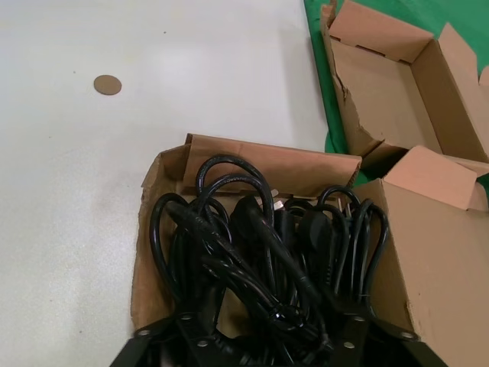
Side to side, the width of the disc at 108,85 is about 27 millimetres.
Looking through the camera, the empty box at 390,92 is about 454 millimetres away.
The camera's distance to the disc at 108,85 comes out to 302 millimetres.
